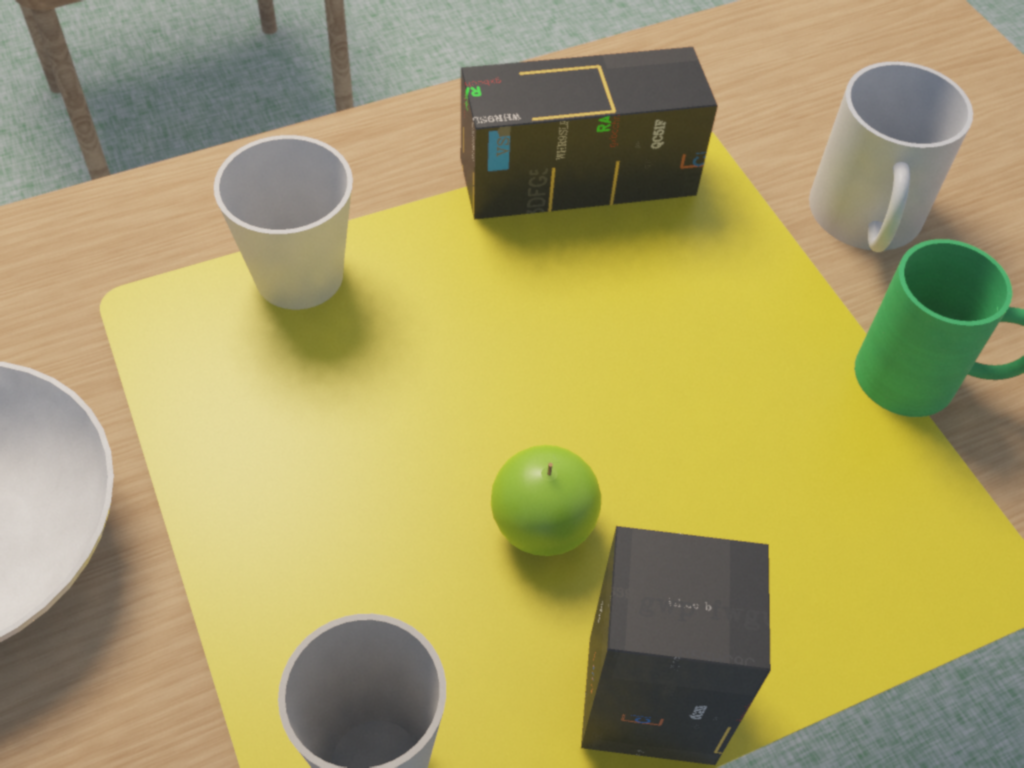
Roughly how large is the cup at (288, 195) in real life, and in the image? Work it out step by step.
Real size ≈ 11.0 cm
Edge pixels: (262, 139), (334, 293)
Apparent size = √((334 − 262)² + (293 − 139)²) = 170 px
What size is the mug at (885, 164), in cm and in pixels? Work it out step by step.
Real size ≈ 13.0 cm
Edge pixels: (853, 245), (924, 67)
Apparent size = √((924 − 853)² + (245 − 67)²) = 192 px
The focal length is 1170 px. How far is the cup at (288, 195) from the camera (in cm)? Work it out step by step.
Distance from the camera = focal length × real size / apparent size = 1170 × 11.0 / 170 = 75.7 cm
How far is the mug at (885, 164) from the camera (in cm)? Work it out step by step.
Distance from the camera = focal length × real size / apparent size = 1170 × 13.0 / 192 = 79.2 cm
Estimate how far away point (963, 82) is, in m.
0.957
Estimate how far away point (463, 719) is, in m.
0.632
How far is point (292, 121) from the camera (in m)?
1.973
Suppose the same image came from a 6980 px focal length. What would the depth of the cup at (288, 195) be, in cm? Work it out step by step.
Distance from the camera = focal length × real size / apparent size = 6980 × 11.0 / 170 = 451.6 cm
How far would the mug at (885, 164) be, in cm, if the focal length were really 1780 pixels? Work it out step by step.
Distance from the camera = focal length × real size / apparent size = 1780 × 13.0 / 192 = 120.5 cm
